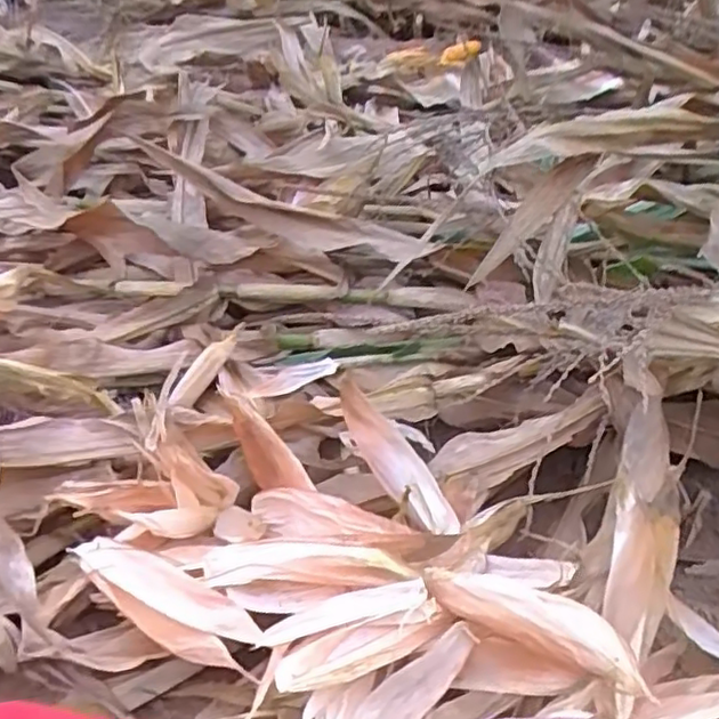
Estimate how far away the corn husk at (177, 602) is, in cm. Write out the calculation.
Edges: (78, 561), (257, 682)
True size ≈ 19.3 cm
Apparent size = sqrt((257 - 78)^2 + (682 - 561)^2) = 216 px
Focal length ≈ 710 px
Depth = focal length * true size / apparent size = 710 * 19.3 / 216 = 63.4 cm
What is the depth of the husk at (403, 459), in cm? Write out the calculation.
Edges: (341, 380), (454, 534)
True size ≈ 19.2 cm
Apparent size = sqrt((454 - 341)^2 + (534 - 380)^2) = 191 px
Depth = focal length * true size / apparent size = 710 * 19.2 / 191 = 71.4 cm
